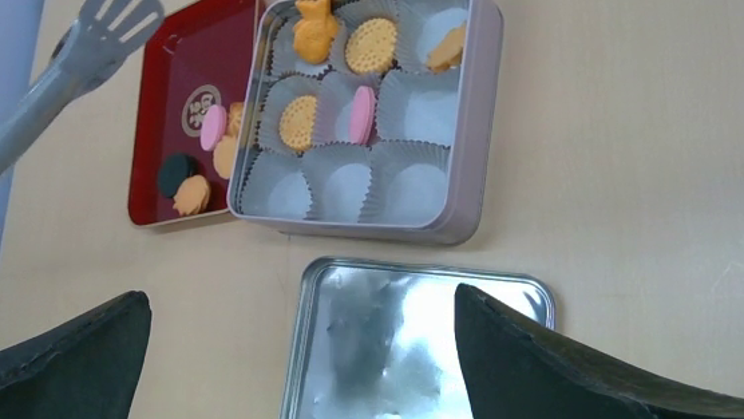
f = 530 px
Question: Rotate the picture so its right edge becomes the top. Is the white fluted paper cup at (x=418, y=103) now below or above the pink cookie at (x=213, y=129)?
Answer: above

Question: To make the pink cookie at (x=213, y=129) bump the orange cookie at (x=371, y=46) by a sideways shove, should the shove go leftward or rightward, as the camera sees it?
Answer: rightward

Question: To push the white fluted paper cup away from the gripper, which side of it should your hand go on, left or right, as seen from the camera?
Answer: left

